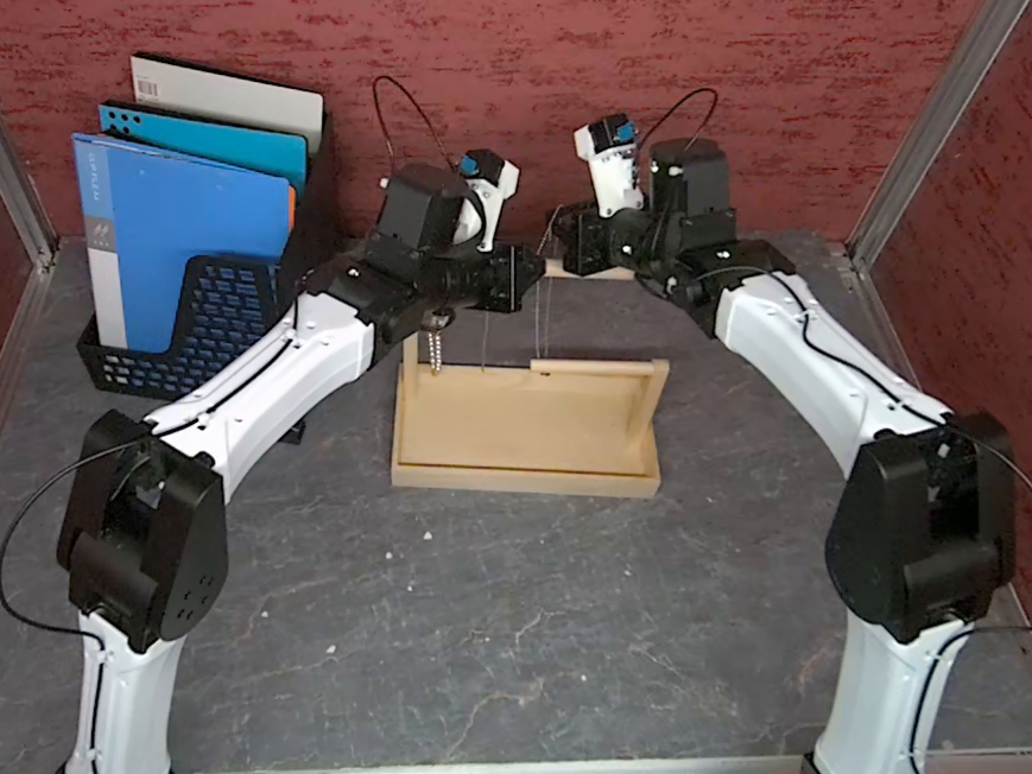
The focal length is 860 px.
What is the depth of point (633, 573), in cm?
92.9
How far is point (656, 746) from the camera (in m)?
0.817
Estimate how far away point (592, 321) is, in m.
1.153
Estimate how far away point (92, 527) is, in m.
0.533
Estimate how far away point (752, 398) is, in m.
1.086
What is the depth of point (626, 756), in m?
0.811
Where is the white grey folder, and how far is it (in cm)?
(222, 99), 99.7 cm
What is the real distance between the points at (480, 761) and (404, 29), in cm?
78.5
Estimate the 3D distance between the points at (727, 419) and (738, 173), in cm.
35.8
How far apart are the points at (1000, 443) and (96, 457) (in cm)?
53.9
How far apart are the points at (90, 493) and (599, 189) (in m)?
0.526
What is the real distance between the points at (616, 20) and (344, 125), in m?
0.358
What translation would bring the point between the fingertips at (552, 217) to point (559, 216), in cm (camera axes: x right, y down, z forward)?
0.4, 0.1, -2.0
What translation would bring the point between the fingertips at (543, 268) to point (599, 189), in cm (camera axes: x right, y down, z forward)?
4.6, -7.3, -4.7
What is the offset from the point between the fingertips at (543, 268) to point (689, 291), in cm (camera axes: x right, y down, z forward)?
9.1, 3.0, -17.5
